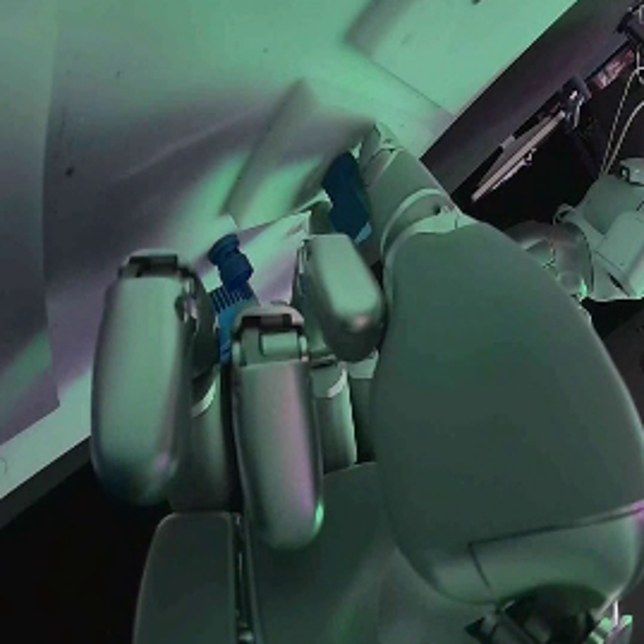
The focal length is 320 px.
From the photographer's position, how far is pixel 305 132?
97mm

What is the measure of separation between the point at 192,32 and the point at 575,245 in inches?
10.57

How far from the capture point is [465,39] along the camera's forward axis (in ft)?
0.33

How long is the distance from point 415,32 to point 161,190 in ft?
0.28

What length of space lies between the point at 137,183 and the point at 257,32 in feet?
0.14

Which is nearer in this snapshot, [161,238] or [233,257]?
[161,238]

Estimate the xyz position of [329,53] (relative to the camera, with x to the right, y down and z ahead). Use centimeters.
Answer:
(-0.1, -6.2, 8.2)

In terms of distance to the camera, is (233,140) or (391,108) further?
(391,108)

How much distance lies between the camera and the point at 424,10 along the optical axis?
0.245 feet

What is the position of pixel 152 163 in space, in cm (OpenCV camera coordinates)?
(-4.5, -3.0, 7.6)

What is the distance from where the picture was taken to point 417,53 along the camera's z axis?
9.4 centimetres

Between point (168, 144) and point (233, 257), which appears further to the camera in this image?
point (233, 257)

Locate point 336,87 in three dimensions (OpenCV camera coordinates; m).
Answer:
(0.002, -0.062, 0.096)

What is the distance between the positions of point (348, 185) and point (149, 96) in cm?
8.2

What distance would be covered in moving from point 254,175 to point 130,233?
0.04 metres

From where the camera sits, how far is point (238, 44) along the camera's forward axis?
0.06 metres

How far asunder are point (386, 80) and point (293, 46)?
52 millimetres

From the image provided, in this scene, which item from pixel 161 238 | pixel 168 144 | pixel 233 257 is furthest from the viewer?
pixel 233 257

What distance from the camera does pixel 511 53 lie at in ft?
0.47

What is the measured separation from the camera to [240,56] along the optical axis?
2.61 inches

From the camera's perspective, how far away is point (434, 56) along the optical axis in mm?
102

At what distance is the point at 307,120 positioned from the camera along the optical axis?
9.3 centimetres

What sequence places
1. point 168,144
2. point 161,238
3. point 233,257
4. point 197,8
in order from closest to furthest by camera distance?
1. point 197,8
2. point 168,144
3. point 161,238
4. point 233,257
